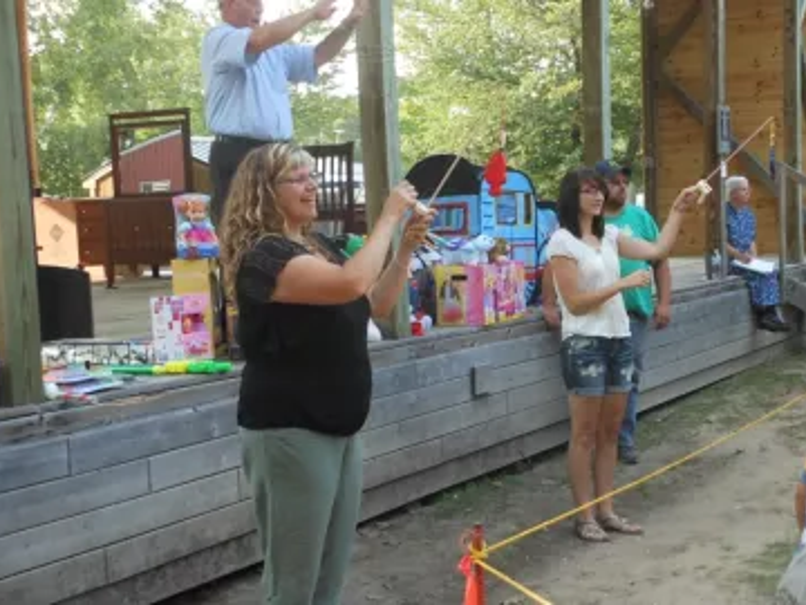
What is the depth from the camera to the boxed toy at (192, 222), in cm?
450.0
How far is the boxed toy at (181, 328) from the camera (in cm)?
457.0
